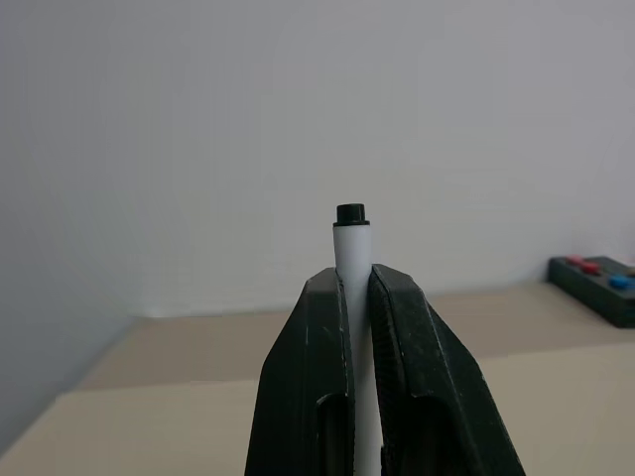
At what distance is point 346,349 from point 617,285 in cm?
59.6

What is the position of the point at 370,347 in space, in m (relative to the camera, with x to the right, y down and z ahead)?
(0.011, 0.026, 0.092)

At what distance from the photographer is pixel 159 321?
616 mm

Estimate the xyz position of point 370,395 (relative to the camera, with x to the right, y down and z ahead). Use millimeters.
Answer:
(11, 37, 91)

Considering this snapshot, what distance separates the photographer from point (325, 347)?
0.07m

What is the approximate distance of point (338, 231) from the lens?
96 millimetres

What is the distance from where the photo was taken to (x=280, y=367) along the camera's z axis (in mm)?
64

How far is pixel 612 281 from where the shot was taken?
0.52 meters

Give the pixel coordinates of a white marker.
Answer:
[351, 298]

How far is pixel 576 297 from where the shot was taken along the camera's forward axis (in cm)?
57.7

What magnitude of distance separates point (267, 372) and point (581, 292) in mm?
637

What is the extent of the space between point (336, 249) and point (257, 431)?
1.93 inches

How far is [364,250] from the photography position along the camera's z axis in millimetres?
94

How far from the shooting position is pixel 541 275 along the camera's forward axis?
2.115 ft

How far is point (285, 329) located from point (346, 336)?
0.01 metres
